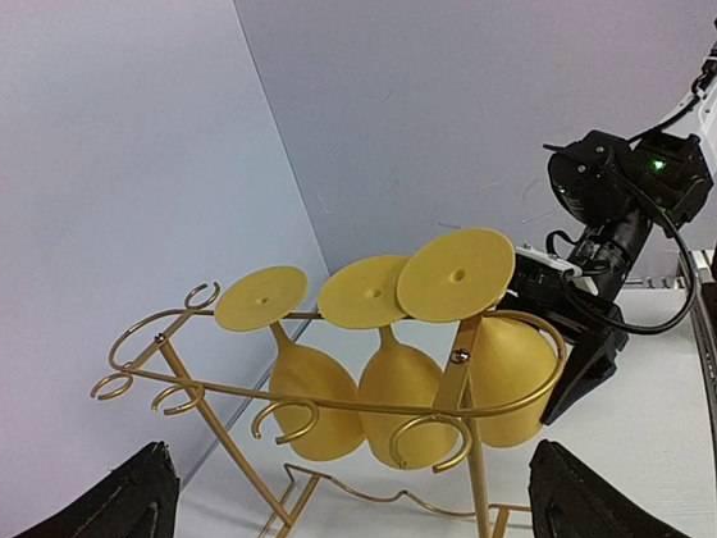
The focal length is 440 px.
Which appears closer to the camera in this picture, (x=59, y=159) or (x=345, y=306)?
(x=345, y=306)

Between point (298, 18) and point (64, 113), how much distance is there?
440 millimetres

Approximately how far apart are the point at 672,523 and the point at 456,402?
0.395 m

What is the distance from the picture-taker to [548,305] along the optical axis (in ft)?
0.969

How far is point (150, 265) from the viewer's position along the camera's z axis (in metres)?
0.585

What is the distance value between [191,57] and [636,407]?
857mm

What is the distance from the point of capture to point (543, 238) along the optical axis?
75.4 centimetres

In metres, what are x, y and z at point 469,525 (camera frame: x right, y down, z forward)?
(0.126, 0.294, 0.430)

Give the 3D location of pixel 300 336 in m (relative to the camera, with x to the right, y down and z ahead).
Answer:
(-0.113, 0.131, 0.839)

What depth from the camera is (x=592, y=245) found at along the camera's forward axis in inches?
12.73

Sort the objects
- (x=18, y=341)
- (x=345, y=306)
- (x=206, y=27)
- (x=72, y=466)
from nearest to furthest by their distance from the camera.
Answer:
(x=345, y=306) → (x=18, y=341) → (x=72, y=466) → (x=206, y=27)

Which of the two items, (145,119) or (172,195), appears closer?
(145,119)

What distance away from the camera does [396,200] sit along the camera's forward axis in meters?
0.831

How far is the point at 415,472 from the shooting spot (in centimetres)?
51.7

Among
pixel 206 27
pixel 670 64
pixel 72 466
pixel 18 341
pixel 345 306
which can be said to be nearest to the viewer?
pixel 345 306

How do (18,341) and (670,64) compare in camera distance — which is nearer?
(18,341)

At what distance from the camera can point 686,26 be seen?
45.6 cm

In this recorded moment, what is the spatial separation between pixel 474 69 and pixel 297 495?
68.9 cm

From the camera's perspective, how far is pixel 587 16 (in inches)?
20.34

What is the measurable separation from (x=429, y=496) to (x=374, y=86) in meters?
0.645

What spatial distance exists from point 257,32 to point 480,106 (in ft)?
1.438

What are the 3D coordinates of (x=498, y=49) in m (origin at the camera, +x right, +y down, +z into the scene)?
(0.222, -0.343, 0.601)

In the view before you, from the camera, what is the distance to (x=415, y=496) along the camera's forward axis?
479 mm
